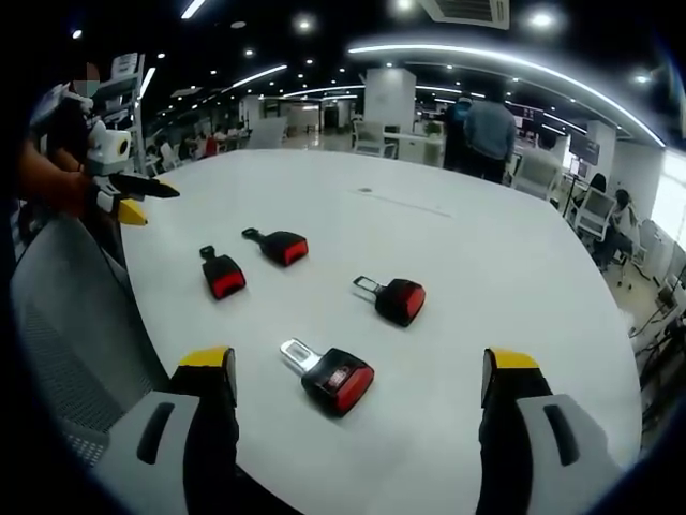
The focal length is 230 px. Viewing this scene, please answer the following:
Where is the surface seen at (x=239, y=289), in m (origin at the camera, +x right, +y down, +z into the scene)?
(-0.152, 0.048, 0.285)

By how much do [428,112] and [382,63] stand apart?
67.26 inches

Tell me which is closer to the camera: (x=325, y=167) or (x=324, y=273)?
(x=324, y=273)

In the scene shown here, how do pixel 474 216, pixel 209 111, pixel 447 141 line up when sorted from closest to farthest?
1. pixel 474 216
2. pixel 447 141
3. pixel 209 111

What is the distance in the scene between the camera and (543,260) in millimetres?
366

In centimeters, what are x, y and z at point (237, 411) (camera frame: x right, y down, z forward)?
(-10.0, 13.9, 14.6)

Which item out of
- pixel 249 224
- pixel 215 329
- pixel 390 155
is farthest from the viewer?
pixel 390 155

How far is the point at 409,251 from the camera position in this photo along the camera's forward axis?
37.7 centimetres

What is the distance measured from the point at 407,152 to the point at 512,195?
2370 mm

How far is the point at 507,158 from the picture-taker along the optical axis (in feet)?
5.669

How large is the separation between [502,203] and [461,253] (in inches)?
19.57

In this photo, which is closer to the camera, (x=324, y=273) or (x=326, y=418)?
(x=326, y=418)

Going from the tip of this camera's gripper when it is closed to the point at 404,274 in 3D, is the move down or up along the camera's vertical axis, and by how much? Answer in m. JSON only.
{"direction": "up", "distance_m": 0.033}

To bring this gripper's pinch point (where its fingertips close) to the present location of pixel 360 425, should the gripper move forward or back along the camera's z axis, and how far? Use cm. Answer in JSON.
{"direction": "forward", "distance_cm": 2.2}

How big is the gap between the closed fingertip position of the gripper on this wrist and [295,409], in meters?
0.093

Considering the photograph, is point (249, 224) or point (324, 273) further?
point (249, 224)

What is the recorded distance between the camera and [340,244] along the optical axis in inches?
15.48

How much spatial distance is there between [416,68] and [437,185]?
538.5 centimetres

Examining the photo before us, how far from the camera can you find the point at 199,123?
4.388 m

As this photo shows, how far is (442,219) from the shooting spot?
0.506 m

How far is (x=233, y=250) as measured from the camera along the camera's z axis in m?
0.368

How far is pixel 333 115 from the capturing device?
553.7 cm

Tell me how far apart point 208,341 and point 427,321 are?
0.254 m

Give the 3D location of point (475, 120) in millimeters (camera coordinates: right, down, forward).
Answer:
(1248, -1330, 1728)

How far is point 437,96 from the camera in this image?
4.410 metres

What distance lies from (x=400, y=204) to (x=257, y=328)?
0.471 m

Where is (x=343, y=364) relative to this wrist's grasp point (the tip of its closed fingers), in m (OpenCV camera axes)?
(-0.010, 0.030, 0.049)
